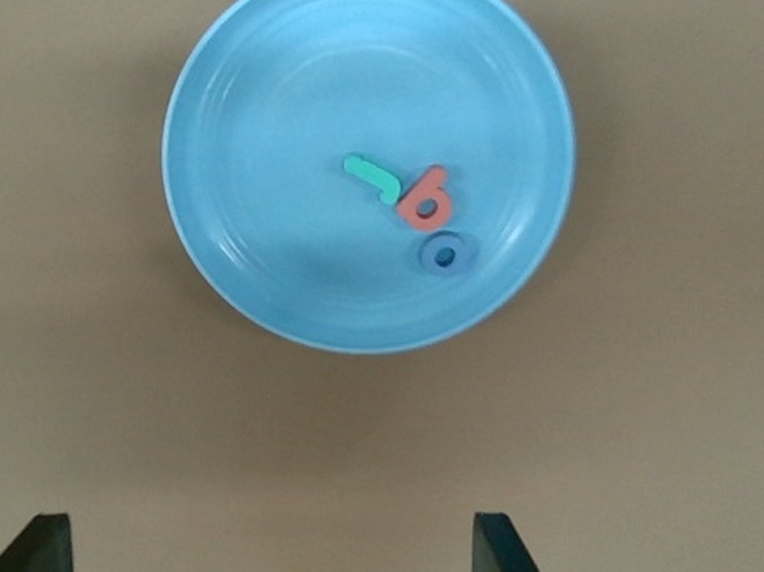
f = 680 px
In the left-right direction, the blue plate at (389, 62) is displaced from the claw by 0.044 meters right.
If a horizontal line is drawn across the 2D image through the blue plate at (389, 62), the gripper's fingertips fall below it.
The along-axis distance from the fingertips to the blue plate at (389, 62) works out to 0.174 meters.
